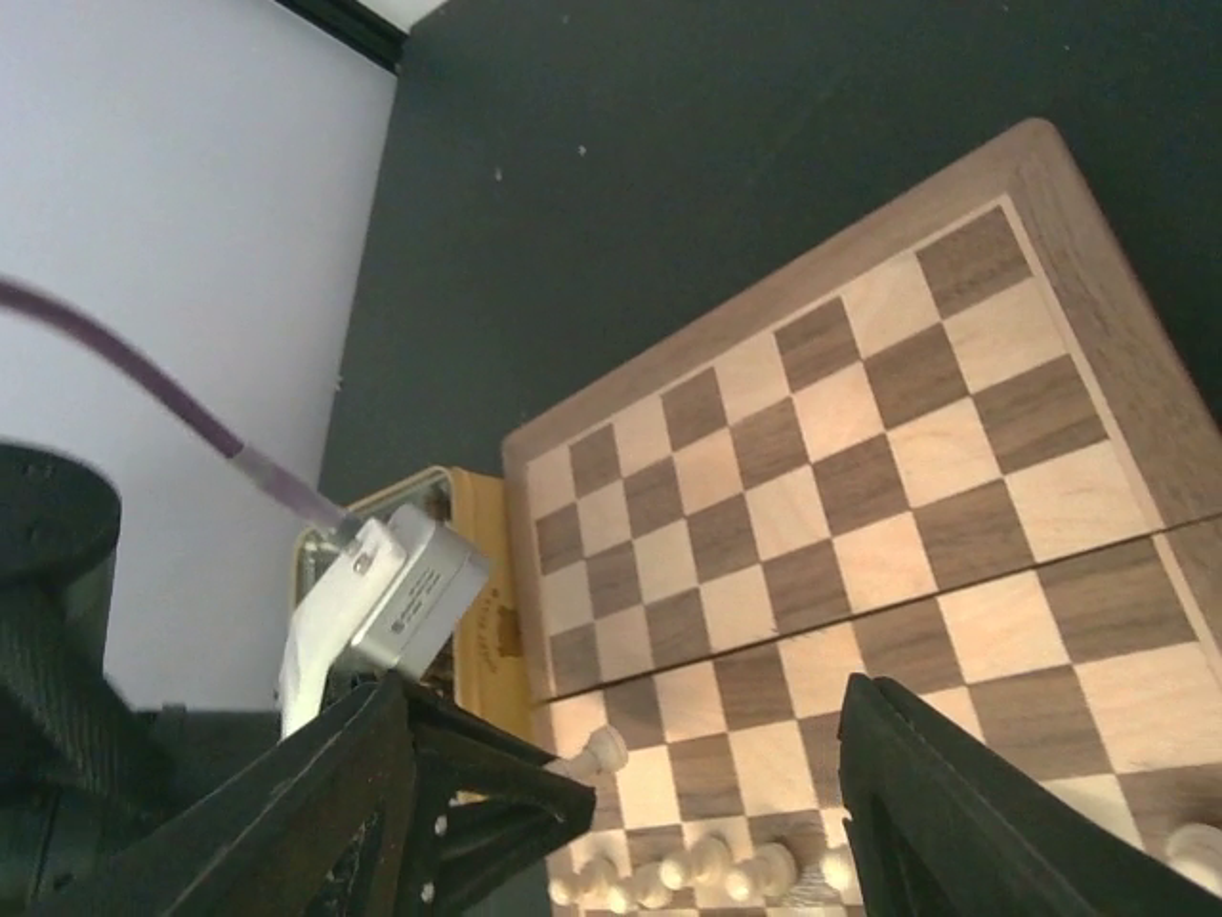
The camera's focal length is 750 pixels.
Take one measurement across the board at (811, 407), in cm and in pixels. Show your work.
Real span ≈ 28.6 cm
Edge pixels: (510, 494), (1151, 311)
Span in the image = sqrt((1151 - 510)^2 + (494 - 311)^2) = 667 px
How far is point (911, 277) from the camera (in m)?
0.268
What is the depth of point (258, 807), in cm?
6.2
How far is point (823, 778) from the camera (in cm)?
25.6
